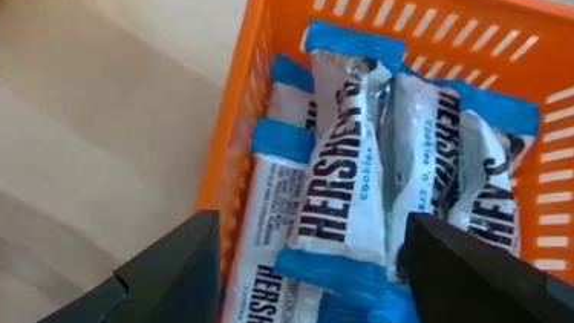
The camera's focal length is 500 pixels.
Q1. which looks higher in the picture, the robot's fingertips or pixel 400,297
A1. the robot's fingertips

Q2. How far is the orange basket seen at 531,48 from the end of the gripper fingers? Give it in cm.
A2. about 10.6 centimetres

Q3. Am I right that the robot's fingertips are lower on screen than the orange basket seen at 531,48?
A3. yes

